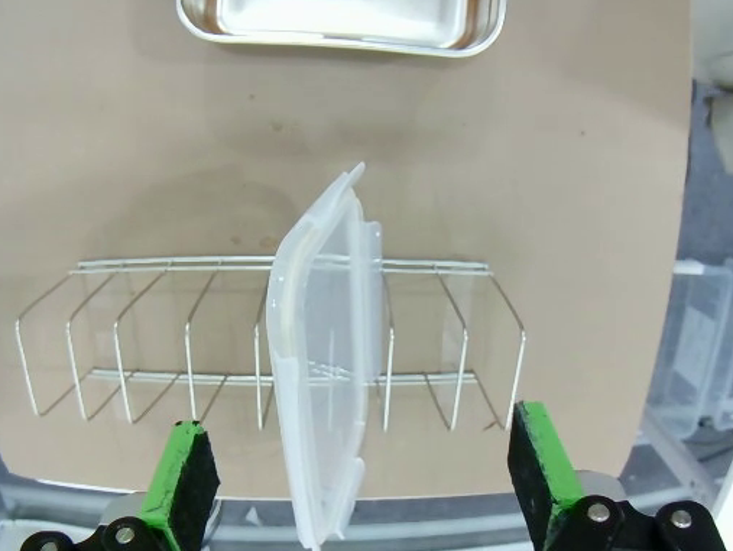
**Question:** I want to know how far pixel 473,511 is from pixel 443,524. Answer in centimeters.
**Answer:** 11 centimeters

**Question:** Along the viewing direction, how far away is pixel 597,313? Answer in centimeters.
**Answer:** 38 centimeters

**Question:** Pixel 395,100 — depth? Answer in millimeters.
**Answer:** 338 millimeters

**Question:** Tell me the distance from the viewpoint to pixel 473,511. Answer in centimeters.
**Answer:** 160 centimeters

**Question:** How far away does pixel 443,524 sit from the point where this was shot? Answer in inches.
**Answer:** 63 inches

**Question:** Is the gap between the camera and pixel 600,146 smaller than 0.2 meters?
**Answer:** no

